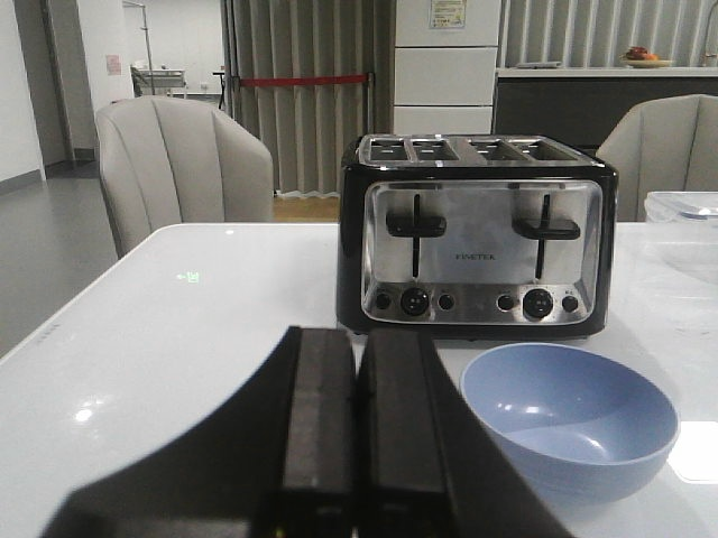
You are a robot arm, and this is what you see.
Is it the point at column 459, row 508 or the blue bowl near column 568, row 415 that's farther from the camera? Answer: the blue bowl near column 568, row 415
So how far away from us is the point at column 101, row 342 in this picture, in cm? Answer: 54.7 cm
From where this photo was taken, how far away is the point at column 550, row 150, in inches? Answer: 24.1 in
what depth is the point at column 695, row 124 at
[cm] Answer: 161.6 cm
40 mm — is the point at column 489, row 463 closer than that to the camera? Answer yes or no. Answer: no
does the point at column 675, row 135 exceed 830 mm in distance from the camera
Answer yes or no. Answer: yes
